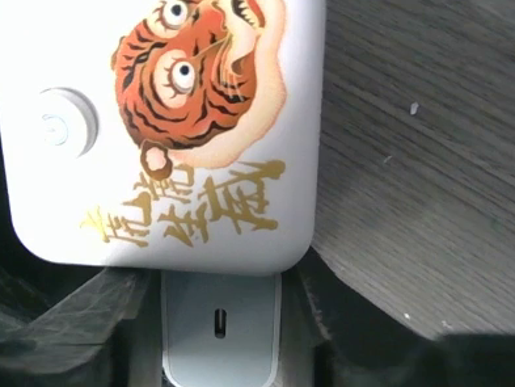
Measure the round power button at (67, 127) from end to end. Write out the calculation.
Actual size ≈ 1.1 cm
Edges: (67, 89), (67, 158)
Size in the image = 158 - 89 = 69 px
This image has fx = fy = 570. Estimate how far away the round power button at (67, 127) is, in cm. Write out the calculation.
Distance = focal length × actual size / size in the image = 570 × 1.1 / 69 = 9.1 cm
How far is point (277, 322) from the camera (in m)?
0.122
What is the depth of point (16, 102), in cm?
9.5
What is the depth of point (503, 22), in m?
0.139
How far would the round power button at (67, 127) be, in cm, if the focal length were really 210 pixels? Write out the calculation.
Distance = focal length × actual size / size in the image = 210 × 1.1 / 69 = 3.3 cm
